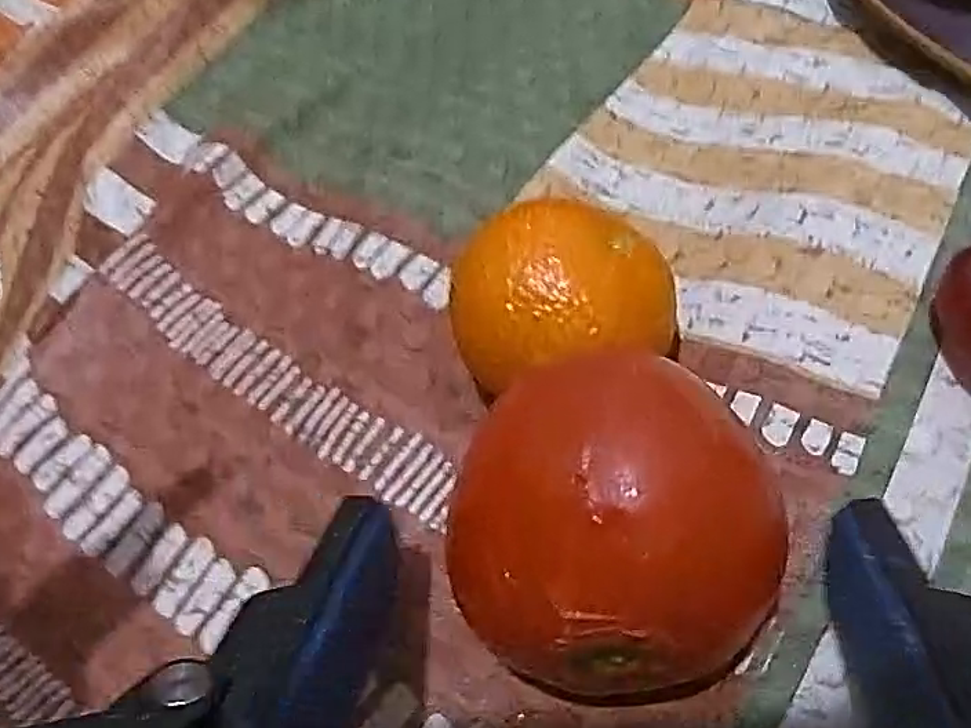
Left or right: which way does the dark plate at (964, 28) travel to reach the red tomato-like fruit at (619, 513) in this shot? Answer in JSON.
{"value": "left"}
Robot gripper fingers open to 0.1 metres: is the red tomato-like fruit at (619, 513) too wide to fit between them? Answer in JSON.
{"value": false}
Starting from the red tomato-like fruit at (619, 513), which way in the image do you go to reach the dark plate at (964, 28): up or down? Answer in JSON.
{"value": "up"}
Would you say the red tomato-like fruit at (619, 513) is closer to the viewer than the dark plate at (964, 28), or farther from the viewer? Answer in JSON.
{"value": "closer"}
